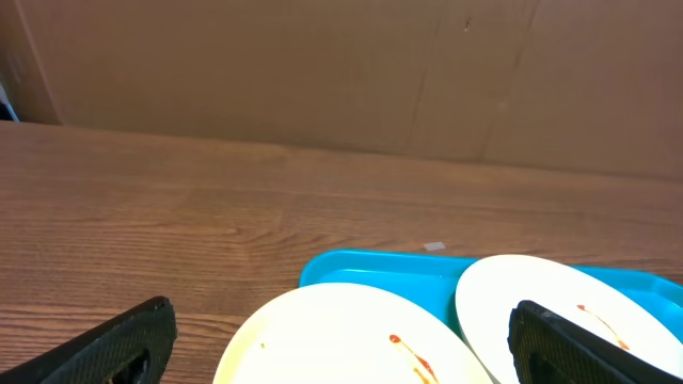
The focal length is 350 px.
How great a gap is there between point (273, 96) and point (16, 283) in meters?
0.41

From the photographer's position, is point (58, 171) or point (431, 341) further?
point (58, 171)

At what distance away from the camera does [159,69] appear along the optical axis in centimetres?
56.0

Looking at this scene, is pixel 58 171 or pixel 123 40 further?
pixel 123 40

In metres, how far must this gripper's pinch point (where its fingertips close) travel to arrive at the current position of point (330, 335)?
0.19

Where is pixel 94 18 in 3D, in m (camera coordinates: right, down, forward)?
(-0.380, -0.266, 0.521)

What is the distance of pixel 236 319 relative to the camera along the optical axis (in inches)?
11.46

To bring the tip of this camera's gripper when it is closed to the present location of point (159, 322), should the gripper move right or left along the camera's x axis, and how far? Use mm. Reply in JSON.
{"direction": "left", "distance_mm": 46}

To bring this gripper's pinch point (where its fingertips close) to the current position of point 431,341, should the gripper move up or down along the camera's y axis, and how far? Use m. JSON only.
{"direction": "down", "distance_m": 0.082}

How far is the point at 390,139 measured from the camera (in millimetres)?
621

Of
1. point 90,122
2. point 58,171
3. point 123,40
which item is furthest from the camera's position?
point 90,122

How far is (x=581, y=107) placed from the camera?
596 millimetres

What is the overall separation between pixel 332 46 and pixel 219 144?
0.25 m

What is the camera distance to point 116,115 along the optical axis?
1.975 ft

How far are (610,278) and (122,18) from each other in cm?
73.9

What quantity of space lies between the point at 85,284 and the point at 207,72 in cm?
37.9

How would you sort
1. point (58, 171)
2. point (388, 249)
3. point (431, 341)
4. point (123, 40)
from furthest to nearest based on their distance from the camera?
point (123, 40) > point (58, 171) > point (388, 249) > point (431, 341)

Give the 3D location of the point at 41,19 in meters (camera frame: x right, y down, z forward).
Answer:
(-0.462, -0.265, 0.524)

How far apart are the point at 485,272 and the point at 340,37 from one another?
0.40 metres

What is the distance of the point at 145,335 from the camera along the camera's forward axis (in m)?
0.08

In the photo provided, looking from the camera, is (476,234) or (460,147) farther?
(460,147)

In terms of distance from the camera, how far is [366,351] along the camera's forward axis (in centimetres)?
26.8

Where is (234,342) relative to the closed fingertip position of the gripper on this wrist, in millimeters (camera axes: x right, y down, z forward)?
(-72, 65, 133)

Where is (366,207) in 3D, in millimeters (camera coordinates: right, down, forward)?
(30, 19, 467)

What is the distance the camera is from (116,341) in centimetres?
7.1

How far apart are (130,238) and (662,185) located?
2.910ft

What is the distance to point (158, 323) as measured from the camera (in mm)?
87
